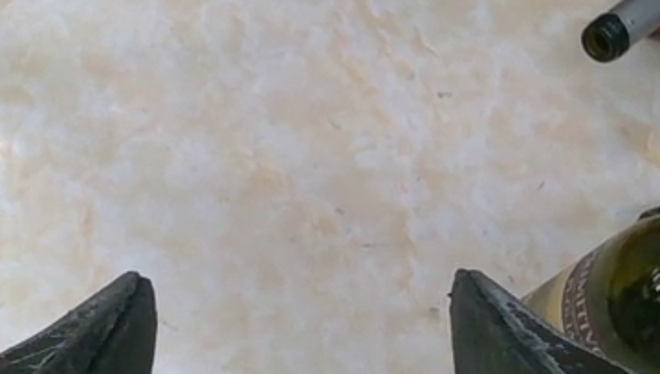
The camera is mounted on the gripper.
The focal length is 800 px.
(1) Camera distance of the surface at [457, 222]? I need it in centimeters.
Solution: 51.8 centimeters, roughly.
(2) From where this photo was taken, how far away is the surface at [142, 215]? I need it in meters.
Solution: That's 0.487 meters.
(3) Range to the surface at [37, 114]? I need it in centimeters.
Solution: That's 50.1 centimeters.
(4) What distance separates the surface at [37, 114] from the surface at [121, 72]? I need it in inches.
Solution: Around 2.4 inches, point to point.
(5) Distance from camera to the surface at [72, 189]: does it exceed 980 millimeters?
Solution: Nope
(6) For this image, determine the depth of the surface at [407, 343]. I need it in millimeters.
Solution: It's roughly 483 millimeters from the lens.
